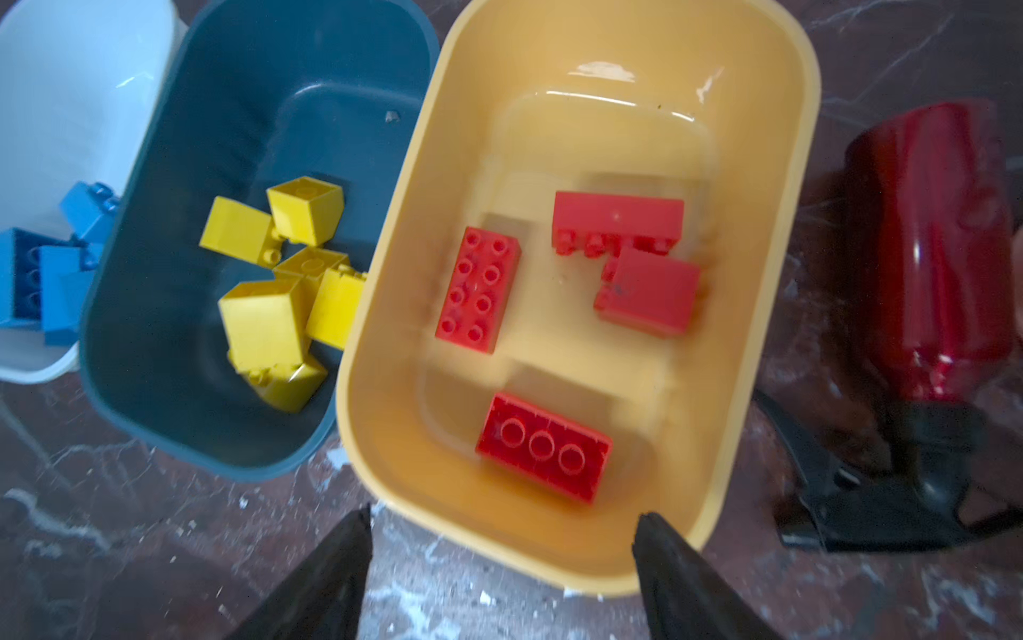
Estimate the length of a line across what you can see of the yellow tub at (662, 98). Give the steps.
Actual span ≈ 16.3 cm
Edge pixels: (387, 220), (768, 319)
Apparent span = √((768 - 387)² + (319 - 220)²) = 394 px
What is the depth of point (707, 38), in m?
0.170
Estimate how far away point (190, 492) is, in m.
0.251
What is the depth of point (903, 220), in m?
0.156
